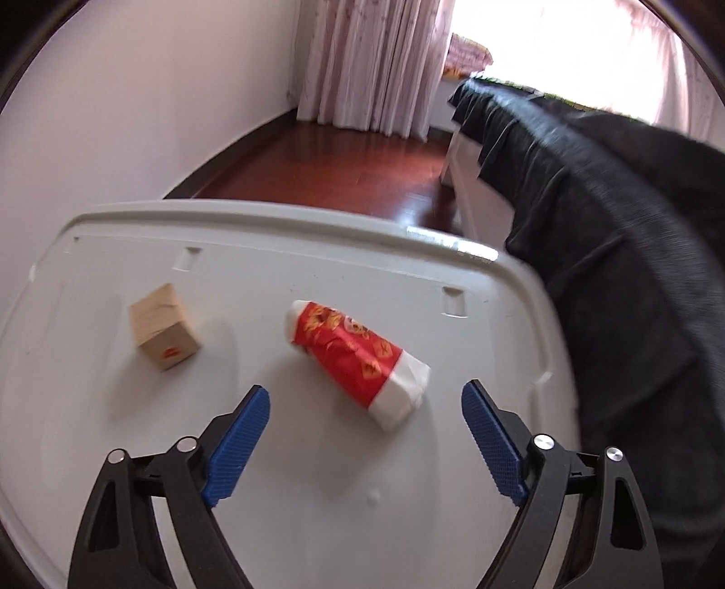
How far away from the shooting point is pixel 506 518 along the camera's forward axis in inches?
4.66

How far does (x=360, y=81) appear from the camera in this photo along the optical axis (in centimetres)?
116.9

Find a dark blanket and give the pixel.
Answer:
(612,227)

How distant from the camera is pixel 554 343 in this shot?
0.19 meters

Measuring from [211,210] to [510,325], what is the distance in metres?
0.29

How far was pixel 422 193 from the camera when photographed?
1053mm

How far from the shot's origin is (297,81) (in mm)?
1223

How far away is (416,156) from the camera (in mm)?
1314

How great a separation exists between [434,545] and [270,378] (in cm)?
13.8

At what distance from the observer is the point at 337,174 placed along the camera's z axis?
3.505ft

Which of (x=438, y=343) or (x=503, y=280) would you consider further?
(x=503, y=280)

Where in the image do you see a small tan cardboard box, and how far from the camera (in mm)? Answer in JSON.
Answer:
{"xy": [163, 333], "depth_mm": 129}

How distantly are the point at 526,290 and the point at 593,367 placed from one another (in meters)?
0.09

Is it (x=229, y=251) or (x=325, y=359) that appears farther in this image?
(x=229, y=251)

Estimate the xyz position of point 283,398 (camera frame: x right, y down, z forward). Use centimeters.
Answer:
(-4.7, 4.9, 15.3)

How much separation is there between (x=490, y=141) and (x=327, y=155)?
3.148ft

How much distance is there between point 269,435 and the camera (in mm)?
139

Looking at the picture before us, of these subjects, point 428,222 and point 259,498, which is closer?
point 259,498

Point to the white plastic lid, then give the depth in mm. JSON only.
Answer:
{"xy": [317, 521], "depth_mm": 114}

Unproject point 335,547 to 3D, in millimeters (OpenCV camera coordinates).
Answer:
(-15, 120, 106)
